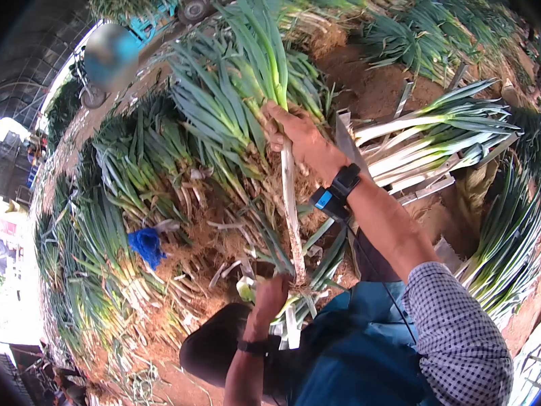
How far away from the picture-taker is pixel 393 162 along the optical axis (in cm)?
62.6

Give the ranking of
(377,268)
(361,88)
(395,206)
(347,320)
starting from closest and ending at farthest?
(395,206)
(377,268)
(347,320)
(361,88)

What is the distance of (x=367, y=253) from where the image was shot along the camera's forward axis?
0.368 meters

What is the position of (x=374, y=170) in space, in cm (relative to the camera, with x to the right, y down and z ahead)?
(35.6, -11.3, 64.7)

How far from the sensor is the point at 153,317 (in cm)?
77.2

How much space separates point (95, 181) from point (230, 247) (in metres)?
0.843

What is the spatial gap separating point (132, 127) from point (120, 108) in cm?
137.6

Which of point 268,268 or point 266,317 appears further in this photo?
point 268,268

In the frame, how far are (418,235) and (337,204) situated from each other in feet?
0.492

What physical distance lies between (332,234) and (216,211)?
47.4 centimetres

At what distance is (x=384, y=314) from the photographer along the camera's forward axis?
343 millimetres

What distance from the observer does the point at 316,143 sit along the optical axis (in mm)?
342

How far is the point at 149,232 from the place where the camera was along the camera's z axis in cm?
69.2

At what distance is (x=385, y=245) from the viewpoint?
293 millimetres

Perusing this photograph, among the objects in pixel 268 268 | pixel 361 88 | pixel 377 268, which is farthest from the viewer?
pixel 361 88

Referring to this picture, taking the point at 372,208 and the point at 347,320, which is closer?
the point at 372,208

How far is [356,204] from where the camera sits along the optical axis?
1.063 feet

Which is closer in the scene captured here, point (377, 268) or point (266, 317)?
point (377, 268)

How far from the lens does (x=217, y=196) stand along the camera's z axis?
80.9 cm

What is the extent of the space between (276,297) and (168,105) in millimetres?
1026

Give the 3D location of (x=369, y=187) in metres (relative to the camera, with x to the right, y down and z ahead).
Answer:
(0.160, -0.026, 0.311)

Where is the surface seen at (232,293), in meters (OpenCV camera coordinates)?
(-0.161, 0.373, 0.798)

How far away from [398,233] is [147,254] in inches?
30.46
